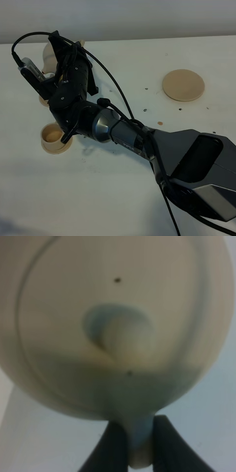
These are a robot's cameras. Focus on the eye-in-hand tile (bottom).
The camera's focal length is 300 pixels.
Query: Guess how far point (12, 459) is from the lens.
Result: about 0.355 m
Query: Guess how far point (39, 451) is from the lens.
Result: about 0.346 m
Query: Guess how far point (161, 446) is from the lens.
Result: about 0.093 m
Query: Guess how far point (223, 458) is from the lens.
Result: about 0.349 m
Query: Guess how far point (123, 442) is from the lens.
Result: about 0.096 m
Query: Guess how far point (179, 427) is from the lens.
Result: about 0.338 m
